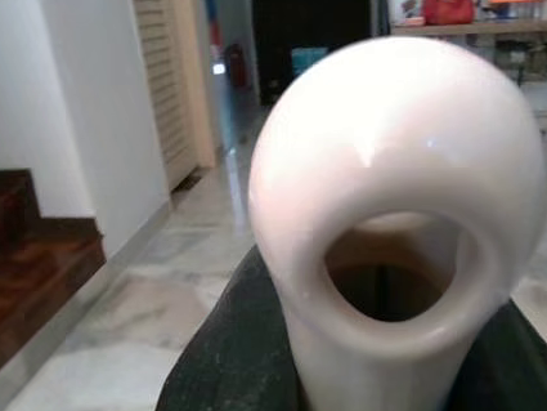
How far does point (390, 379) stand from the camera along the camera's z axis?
57 millimetres

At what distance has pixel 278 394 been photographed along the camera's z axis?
0.062 metres

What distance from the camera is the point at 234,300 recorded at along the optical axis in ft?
0.234

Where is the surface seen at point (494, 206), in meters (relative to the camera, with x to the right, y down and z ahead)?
(0.025, 0.000, 0.058)

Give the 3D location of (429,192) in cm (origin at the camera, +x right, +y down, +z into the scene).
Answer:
(1.7, -0.1, 5.7)

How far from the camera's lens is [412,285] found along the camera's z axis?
0.061m

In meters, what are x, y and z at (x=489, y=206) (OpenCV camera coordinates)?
(0.025, 0.000, 0.058)

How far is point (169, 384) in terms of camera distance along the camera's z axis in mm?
68

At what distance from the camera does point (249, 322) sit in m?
0.068

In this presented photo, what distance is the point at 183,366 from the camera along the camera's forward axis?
0.223 ft

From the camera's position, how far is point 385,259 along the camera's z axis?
0.061 meters

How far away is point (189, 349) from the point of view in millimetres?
70
